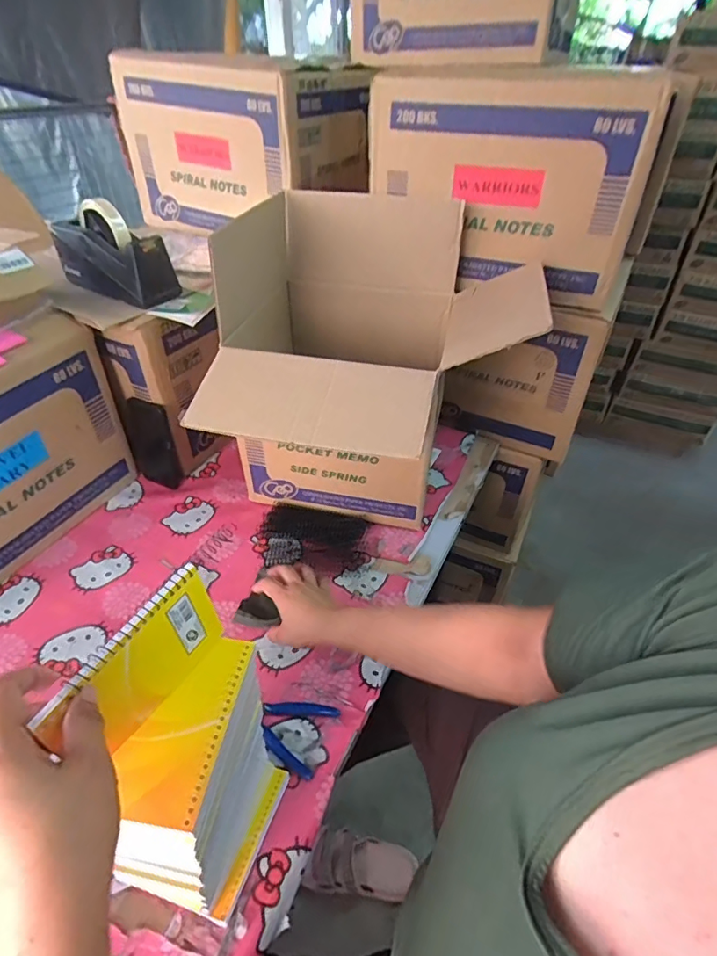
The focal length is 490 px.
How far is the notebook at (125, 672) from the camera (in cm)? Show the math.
Opposite edges: (203, 582), (41, 746)
True size ≈ 15.8 cm
Apparent size = √((203 − 41)² + (746 − 582)²) = 231 px
Distance = focal length × true size / apparent size = 490 × 15.8 / 231 = 33.5 cm
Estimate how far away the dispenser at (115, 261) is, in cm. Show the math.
Opposite edges: (57, 221), (174, 299)
True size ≈ 21.7 cm
Apparent size = √((174 − 57)² + (299 − 221)²) = 141 px
Distance = focal length × true size / apparent size = 490 × 21.7 / 141 = 75.4 cm
